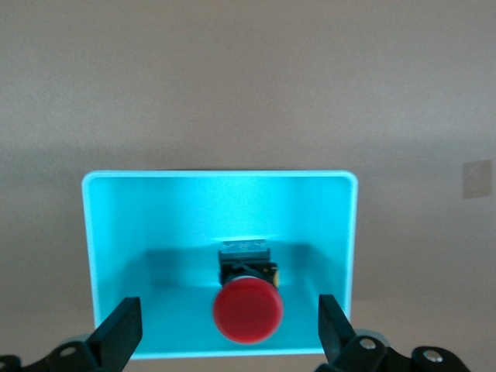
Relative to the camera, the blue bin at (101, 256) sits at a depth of 16.8cm.
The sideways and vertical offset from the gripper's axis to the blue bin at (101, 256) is 7.3cm to the left and 2.4cm up.
